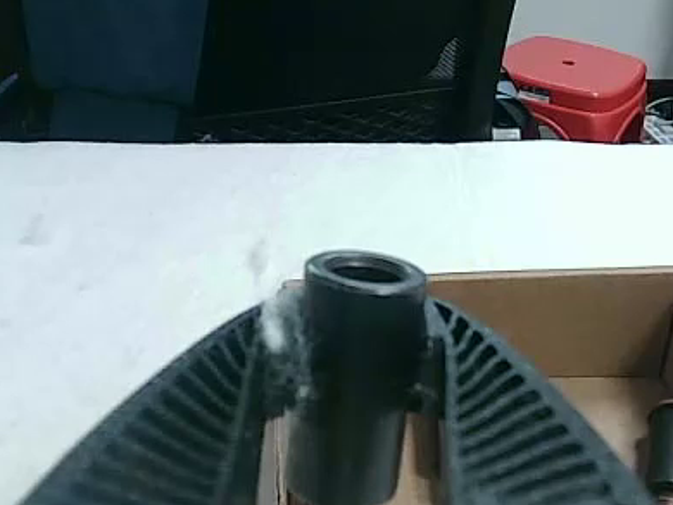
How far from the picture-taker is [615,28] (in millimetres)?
2871

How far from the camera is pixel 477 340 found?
0.12 metres

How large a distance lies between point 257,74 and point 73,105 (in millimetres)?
189

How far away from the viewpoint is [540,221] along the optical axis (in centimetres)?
43.8

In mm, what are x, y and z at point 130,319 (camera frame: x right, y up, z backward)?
(-93, -30, -362)

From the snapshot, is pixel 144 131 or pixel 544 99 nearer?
pixel 144 131

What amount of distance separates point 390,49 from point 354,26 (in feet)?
0.19

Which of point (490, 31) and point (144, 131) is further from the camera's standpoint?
point (490, 31)

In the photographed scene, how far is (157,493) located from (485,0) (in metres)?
0.70

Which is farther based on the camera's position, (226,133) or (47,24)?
(226,133)

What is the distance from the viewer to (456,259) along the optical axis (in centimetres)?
40.7

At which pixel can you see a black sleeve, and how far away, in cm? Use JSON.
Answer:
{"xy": [354, 416], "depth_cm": 12.6}

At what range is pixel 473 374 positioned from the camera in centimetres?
11.0

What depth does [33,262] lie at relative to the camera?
39.5 cm

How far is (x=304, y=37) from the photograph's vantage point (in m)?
0.69

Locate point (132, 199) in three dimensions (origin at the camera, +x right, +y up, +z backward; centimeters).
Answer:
(-11.4, 3.0, -44.2)

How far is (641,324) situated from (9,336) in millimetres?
266

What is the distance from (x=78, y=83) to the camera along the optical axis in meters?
0.57
